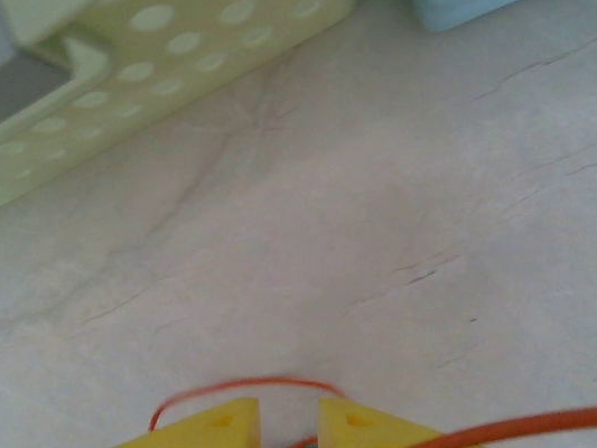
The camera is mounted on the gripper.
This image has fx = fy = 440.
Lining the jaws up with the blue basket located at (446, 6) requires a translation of 41 mm right and 81 mm up.
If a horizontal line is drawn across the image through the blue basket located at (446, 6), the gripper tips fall below it.
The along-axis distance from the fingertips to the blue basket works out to 62 mm.
